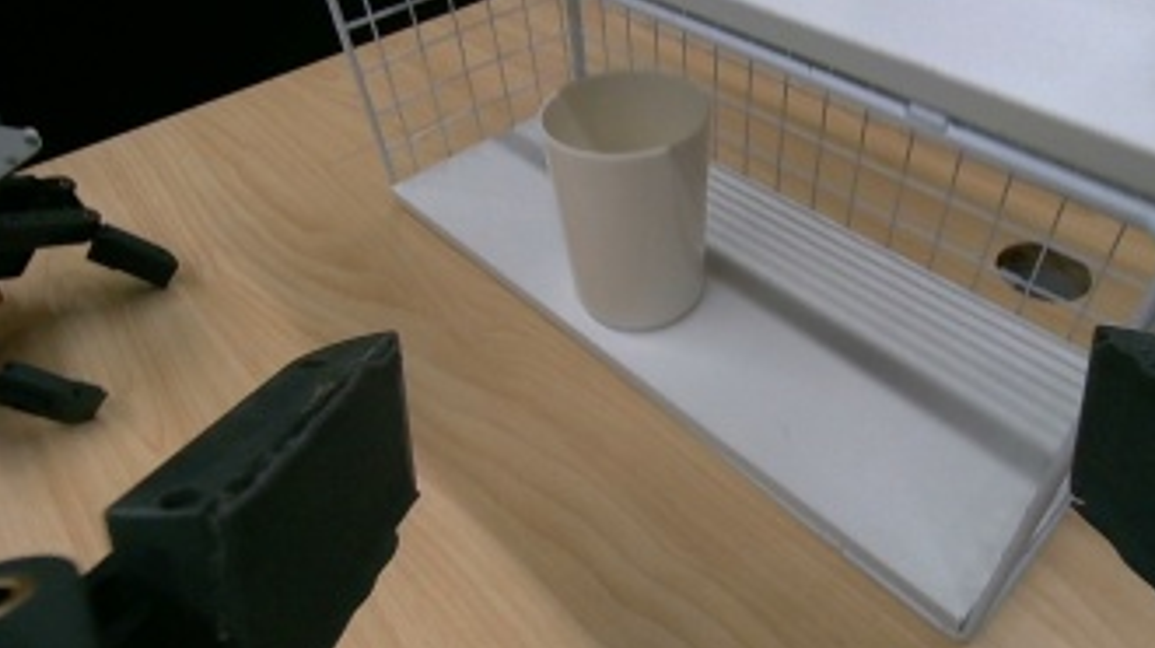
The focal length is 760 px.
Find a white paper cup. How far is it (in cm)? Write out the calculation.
Pixel: (624, 120)
Edges: (626, 75), (626, 327)
Apparent size = 327 − 75 = 252 px
True size ≈ 11.5 cm
Depth = focal length × true size / apparent size = 760 × 11.5 / 252 = 34.7 cm
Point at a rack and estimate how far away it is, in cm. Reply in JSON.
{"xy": [1020, 75], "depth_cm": 17.0}
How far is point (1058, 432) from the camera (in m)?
0.32
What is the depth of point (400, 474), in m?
0.09
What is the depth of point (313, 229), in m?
0.45
